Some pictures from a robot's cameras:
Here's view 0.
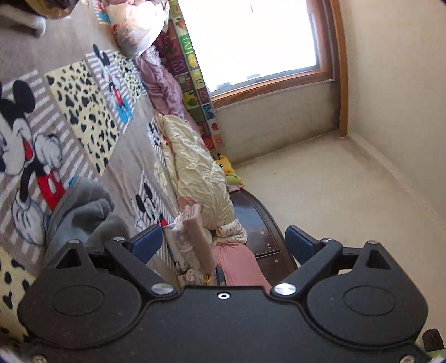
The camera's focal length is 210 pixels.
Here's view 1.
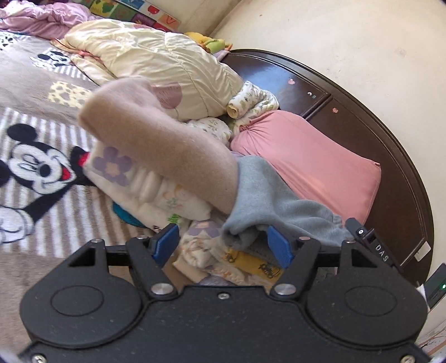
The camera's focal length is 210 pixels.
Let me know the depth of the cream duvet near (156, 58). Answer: Seen from the camera, the cream duvet near (156, 58) lies at a depth of 1.9 ft.
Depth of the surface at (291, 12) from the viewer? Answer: The depth of the surface at (291, 12) is 3.3 ft.
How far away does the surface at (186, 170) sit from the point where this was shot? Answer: The distance from the camera to the surface at (186, 170) comes out to 0.8 ft.
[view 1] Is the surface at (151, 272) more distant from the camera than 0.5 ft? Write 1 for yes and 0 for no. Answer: 0
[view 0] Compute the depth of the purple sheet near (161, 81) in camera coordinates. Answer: From where the picture was taken, the purple sheet near (161, 81) is about 4.2 ft away.
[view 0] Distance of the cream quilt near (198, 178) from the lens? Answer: The range from the camera to the cream quilt near (198, 178) is 4.0 ft.
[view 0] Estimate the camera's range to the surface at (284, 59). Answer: The surface at (284, 59) has a depth from the camera of 6.0 ft.
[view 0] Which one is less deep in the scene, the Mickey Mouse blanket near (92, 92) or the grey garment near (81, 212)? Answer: Out of the Mickey Mouse blanket near (92, 92) and the grey garment near (81, 212), closest to the camera is the grey garment.
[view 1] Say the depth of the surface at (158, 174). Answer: From where the picture was taken, the surface at (158, 174) is about 0.8 ft away.
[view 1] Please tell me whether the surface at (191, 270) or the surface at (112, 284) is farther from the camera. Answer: Between the surface at (191, 270) and the surface at (112, 284), the greater distance from the camera belongs to the surface at (191, 270).
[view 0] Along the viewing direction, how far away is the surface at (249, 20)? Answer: From the lens, the surface at (249, 20) is about 4.9 ft away.
